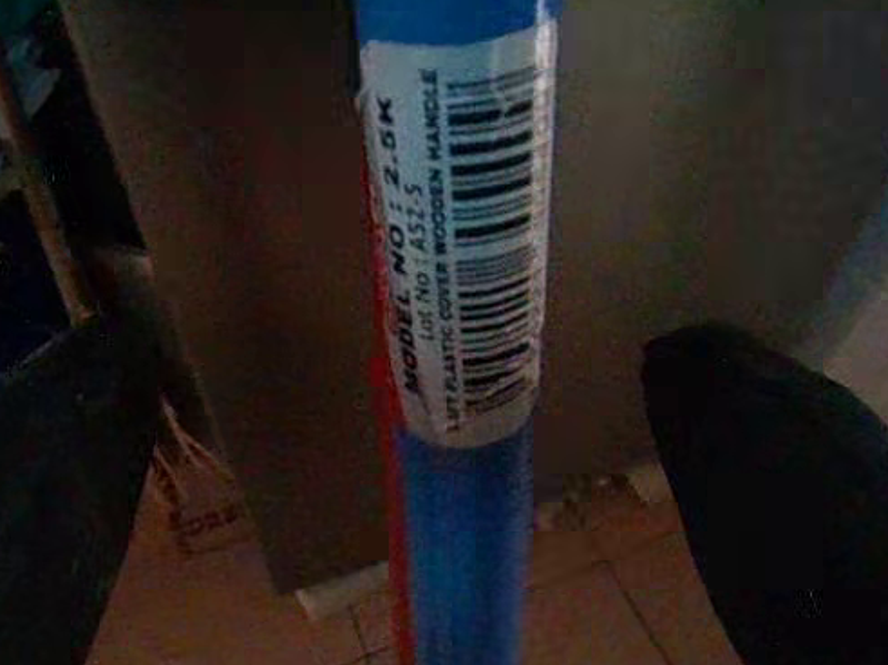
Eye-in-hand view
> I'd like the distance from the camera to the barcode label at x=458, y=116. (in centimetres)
6.6 centimetres
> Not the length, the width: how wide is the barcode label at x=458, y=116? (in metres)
0.018 metres
